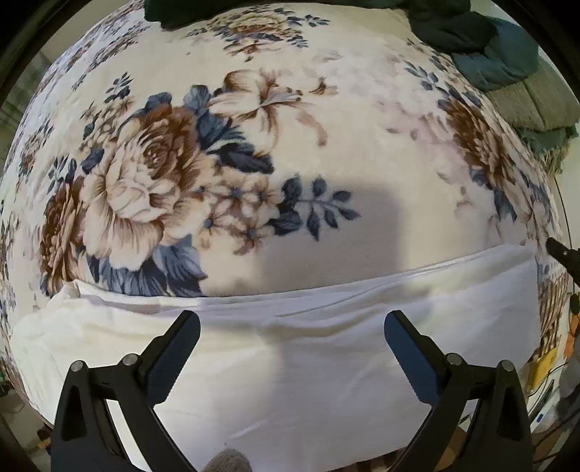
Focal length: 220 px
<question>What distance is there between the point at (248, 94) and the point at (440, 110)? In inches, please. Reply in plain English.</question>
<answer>The segment joining the point at (248, 94) and the point at (440, 110) has a length of 11.9 inches.</answer>
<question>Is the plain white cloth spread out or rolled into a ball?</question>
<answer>It is spread out, with some soft wrinkles.</answer>
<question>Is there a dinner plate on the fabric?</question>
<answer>No, there isn't.</answer>
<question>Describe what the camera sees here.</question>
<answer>A pale fabric printed with large brown and beige flowers and dark blue leaves is spread out, with a plain white cloth lying across the lower part of the view. Two dark gripper fingers reach in from the bottom edge, and some dark green and grey-green fabric sits along the top and upper right.</answer>
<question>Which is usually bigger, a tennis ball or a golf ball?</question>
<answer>A tennis ball is usually bigger than a golf ball.</answer>
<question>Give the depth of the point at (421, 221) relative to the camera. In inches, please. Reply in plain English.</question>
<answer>The point at (421, 221) has a depth from the camera of 8.6 inches.</answer>
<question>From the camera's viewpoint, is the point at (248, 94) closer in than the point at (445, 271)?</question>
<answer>No.</answer>
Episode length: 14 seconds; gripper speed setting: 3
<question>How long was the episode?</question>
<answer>The episode was 14 seconds long.</answer>
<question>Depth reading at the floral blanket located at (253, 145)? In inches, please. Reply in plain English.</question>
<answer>The floral blanket located at (253, 145) appears at a camera distance of 9.1 inches.</answer>
